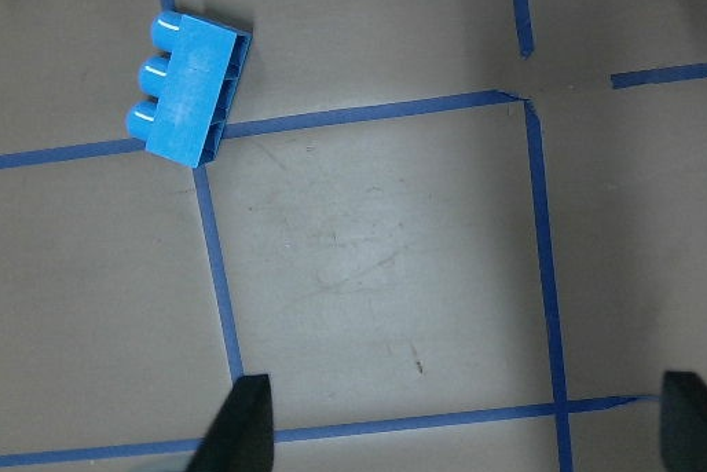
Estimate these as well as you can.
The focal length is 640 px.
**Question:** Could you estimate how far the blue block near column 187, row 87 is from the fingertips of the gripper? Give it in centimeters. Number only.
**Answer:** 31.8

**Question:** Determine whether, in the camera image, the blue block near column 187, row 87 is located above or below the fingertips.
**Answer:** above

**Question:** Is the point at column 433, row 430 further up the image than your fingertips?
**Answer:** no

